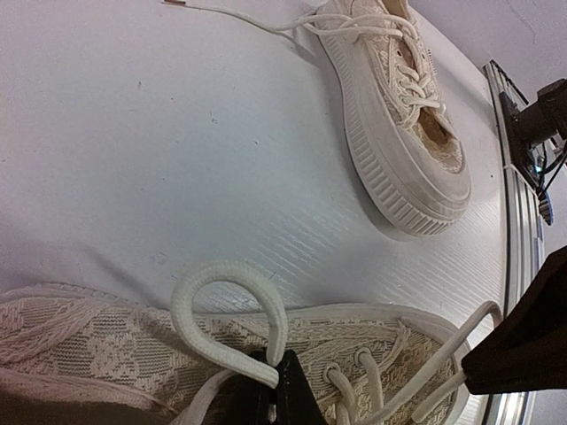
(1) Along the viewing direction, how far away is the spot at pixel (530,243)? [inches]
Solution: 11.1 in
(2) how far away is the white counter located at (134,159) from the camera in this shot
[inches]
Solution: 6.0 in
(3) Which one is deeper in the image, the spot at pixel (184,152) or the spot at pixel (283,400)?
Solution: the spot at pixel (184,152)
